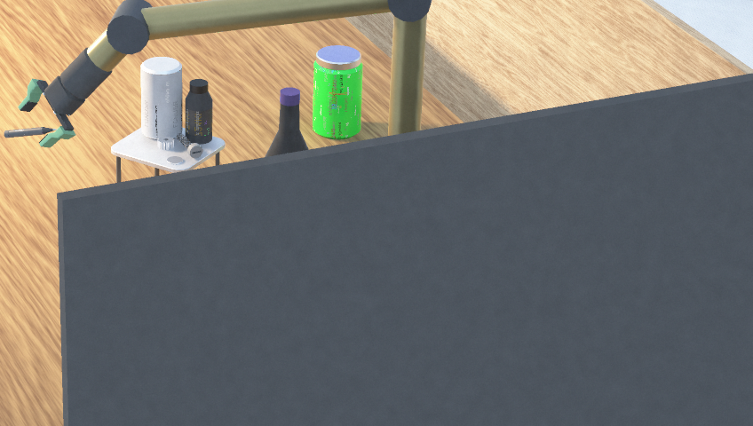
Q: distance between the pen seen at (27,131) and the bolt seen at (191,146)?
a: 0.3 m
b: 0.5 m
c: 0.9 m
Answer:
b
How far from the camera would you say the bolt seen at (191,146) is?
a: 3.9 m
b: 2.1 m
c: 0.6 m
d: 1.1 m
Answer:
a
Who's closer to the camera, the pen seen at (27,131) or point (349,128)?
a: point (349,128)
b: the pen seen at (27,131)
Answer:
b
Which sits in front relative to the camera, point (151,279) or the jar seen at (337,92)?
a: the jar seen at (337,92)
b: point (151,279)
Answer:
b
Depth of the gear seen at (166,143) from the viewer?
a: 4.0 m
b: 7.0 m
c: 1.3 m
d: 2.2 m
Answer:
a
At what distance from the camera does point (402,414) appear?
a: 1.7 m
b: 3.2 m
c: 6.2 m
Answer:
b
Is point (187,147) nearer the camera than point (300,301), or is it the reverse?
a: point (187,147)
b: point (300,301)
Answer:
b
